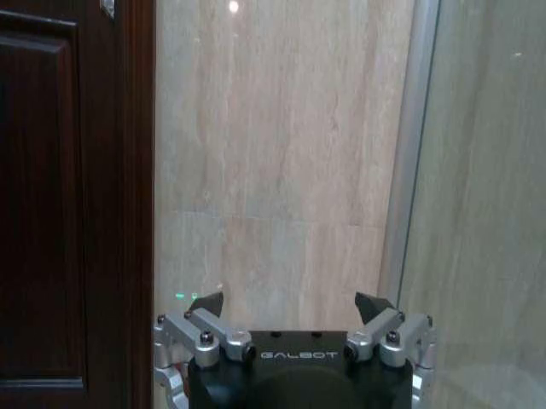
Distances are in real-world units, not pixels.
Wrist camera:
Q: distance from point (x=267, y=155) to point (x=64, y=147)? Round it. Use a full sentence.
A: Point (x=64, y=147) lies at a distance from point (x=267, y=155) of about 46 cm.
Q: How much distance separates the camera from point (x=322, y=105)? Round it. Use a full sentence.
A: In this image, the depth of point (x=322, y=105) is roughly 58 cm.
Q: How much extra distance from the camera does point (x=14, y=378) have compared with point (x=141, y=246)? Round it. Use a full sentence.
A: The depth of point (x=14, y=378) minus the depth of point (x=141, y=246) comes out to 14 cm.
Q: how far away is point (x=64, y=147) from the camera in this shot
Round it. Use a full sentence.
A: The picture puts point (x=64, y=147) at a depth of 62 cm.
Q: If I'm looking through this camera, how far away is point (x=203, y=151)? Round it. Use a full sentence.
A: By my estimate, point (x=203, y=151) is 56 cm from the camera.
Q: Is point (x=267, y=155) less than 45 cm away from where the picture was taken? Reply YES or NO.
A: NO
